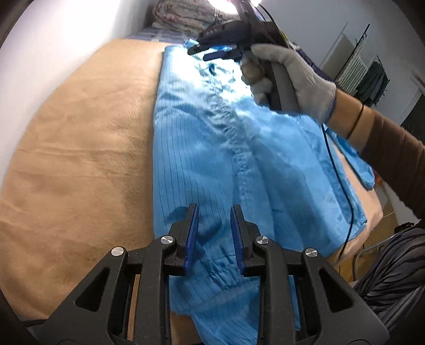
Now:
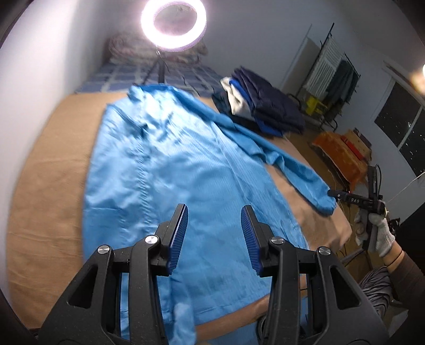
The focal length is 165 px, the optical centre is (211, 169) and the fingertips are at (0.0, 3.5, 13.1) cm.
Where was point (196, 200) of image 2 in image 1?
[278, 137]
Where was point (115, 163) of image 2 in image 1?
[189, 84]
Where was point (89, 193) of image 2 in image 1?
[164, 98]
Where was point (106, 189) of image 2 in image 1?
[185, 98]
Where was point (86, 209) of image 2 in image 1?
[158, 112]
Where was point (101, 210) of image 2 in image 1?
[180, 116]
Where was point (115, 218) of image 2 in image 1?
[197, 128]
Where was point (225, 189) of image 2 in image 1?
[297, 137]
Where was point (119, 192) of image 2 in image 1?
[199, 105]
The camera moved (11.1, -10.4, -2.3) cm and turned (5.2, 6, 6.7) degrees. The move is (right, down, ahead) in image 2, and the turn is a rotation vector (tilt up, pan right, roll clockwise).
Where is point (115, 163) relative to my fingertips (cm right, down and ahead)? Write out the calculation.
Match in image 1: (189, 84)
Lens distortion: too large to triangulate
Depth ≈ 29.7 cm
Right of the camera ≈ -19.8 cm
Down from the camera ≈ -1.2 cm
Offset = (right, down, depth) − fingertips = (-19.8, -1.2, 29.7) − (0.0, 3.5, 13.1) = (-19.8, -4.7, 16.6) cm
Is that point where the fingertips would close? no
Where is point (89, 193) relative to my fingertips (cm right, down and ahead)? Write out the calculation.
Match in image 1: (164, 98)
Lens distortion: too large to triangulate
Depth ≈ 22.2 cm
Right of the camera ≈ -20.9 cm
Down from the camera ≈ 4.2 cm
Offset = (right, down, depth) − fingertips = (-20.9, 4.2, 22.2) − (0.0, 3.5, 13.1) = (-20.9, 0.7, 9.1) cm
Is that point where the fingertips would close? no
